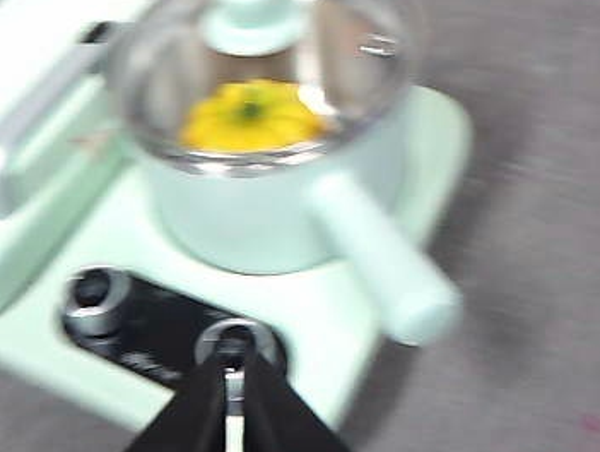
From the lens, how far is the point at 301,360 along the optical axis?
375mm

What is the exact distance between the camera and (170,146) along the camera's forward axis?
0.344 metres

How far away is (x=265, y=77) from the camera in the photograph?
388 mm

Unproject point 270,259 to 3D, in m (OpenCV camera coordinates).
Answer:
(-0.015, 0.017, 0.395)

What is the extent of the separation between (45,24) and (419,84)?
0.267 metres

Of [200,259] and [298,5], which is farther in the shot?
[200,259]

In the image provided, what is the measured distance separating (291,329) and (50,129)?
0.174 meters

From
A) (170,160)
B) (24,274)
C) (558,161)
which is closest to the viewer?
(170,160)

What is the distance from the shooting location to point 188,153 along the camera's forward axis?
340 mm

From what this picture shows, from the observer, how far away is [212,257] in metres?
0.406

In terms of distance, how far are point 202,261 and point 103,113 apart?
0.367 feet

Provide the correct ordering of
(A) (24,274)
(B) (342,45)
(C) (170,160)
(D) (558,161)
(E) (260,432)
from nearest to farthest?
(E) (260,432) → (C) (170,160) → (B) (342,45) → (A) (24,274) → (D) (558,161)

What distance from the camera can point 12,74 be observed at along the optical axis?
480 mm

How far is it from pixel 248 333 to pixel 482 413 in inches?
5.21

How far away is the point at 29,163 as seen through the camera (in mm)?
407

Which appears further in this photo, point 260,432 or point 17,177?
point 17,177

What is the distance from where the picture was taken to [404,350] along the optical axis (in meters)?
0.436

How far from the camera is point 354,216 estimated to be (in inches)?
13.79

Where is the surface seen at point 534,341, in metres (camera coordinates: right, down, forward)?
(0.125, 0.062, 0.431)

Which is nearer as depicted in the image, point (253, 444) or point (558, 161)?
point (253, 444)

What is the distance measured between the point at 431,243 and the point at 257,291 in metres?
0.128

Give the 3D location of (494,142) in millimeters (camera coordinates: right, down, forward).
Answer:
(127, -55, 519)

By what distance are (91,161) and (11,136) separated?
0.054 m
